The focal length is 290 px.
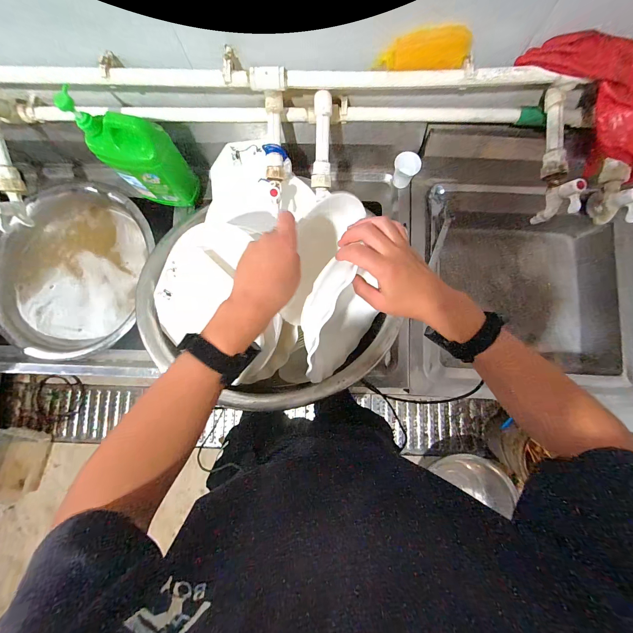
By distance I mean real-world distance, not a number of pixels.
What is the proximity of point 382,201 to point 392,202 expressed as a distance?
0.03 metres

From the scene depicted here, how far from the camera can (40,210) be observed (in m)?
0.77

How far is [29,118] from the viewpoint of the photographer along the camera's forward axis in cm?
61.2

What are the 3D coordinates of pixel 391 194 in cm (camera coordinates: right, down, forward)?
(19.8, -32.2, 75.3)

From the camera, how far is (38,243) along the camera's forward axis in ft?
2.58

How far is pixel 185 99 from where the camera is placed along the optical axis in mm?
647

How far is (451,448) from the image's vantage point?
1426 mm

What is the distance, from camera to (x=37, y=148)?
2.310 feet

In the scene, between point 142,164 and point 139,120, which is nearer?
point 139,120

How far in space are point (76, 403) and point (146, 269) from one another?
1362 millimetres

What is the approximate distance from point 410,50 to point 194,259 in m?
0.54

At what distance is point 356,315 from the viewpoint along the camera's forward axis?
23.67 inches

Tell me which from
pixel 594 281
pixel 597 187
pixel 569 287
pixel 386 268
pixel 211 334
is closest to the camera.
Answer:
pixel 211 334

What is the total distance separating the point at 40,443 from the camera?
1502 millimetres

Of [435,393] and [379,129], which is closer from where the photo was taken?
[379,129]

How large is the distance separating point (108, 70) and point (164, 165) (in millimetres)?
161

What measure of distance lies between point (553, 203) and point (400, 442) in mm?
1221

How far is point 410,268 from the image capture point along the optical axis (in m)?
0.35

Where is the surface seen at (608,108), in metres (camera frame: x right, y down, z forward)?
(0.511, -0.365, 0.502)

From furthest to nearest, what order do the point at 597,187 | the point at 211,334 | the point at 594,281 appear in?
the point at 594,281 → the point at 597,187 → the point at 211,334

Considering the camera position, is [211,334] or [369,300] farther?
[369,300]

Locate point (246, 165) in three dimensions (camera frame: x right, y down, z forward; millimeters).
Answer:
(-168, -360, 685)

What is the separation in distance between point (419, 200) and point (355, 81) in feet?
1.05
